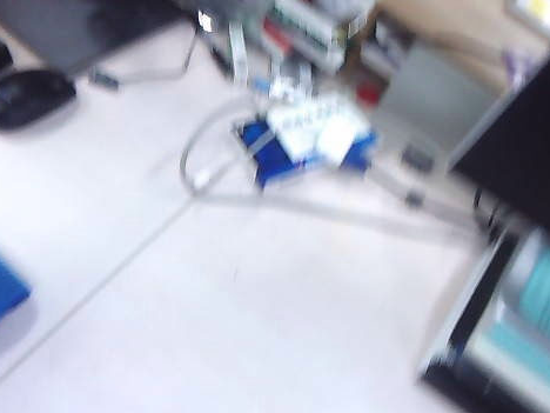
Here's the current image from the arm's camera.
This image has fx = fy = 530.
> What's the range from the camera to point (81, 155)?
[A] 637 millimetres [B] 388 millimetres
[A]
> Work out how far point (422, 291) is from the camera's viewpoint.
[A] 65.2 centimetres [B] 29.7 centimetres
[A]
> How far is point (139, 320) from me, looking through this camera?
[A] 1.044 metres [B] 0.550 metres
[B]
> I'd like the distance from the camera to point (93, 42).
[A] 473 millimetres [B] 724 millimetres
[B]
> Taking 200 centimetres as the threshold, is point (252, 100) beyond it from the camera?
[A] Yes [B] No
[B]
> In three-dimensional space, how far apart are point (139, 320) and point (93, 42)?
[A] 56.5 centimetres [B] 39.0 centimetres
[B]
